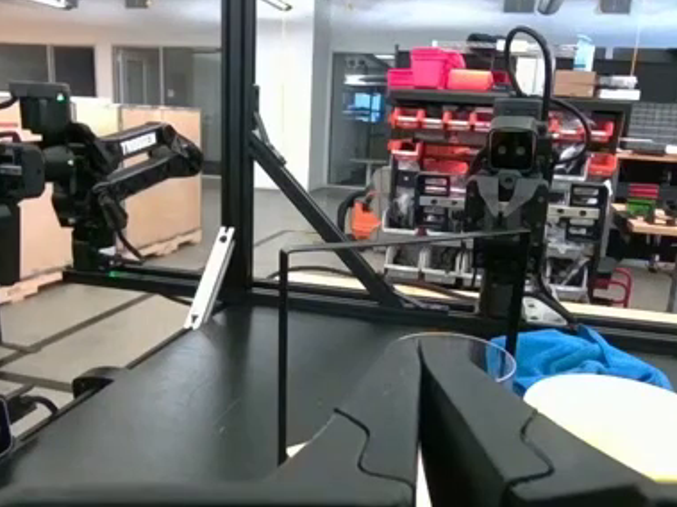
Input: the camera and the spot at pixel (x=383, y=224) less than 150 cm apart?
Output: No
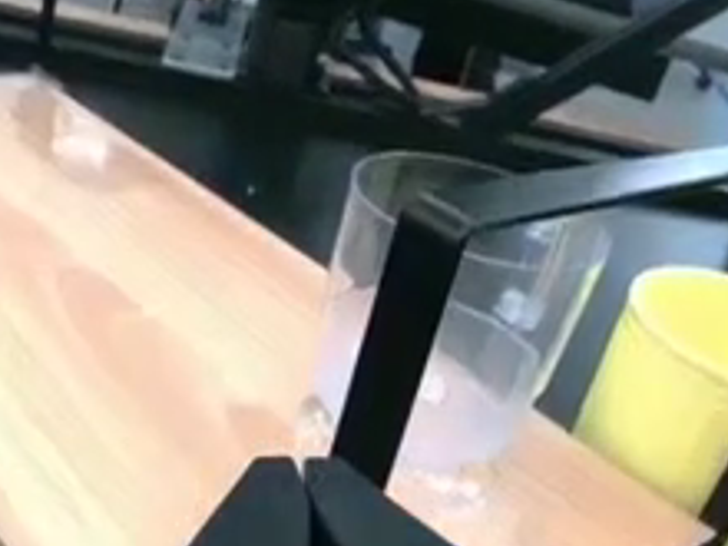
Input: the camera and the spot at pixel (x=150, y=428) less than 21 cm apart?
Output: No
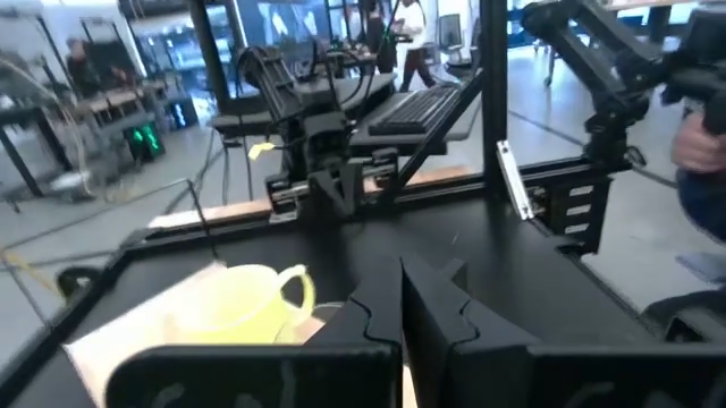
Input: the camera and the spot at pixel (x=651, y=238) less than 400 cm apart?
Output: Yes
